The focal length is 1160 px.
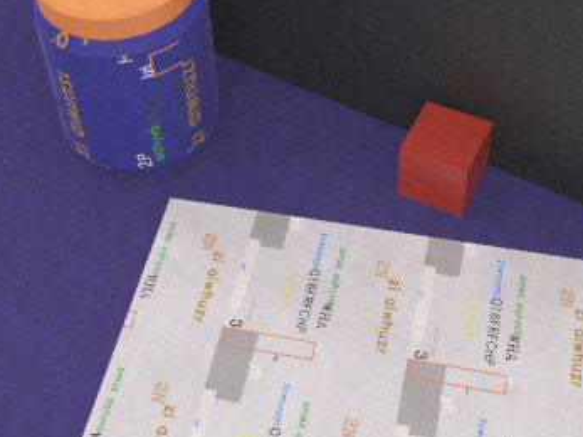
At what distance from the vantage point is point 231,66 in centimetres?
58.6

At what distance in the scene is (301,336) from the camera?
483 mm

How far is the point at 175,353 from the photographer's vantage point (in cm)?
48.0

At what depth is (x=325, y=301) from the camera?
0.494 m

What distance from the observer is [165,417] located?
0.462 metres

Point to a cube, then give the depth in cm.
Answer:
(444, 158), 50.0 cm

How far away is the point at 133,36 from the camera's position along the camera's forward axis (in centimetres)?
47.7

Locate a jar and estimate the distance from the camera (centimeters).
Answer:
(126, 41), 47.9 centimeters

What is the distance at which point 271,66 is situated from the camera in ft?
1.887
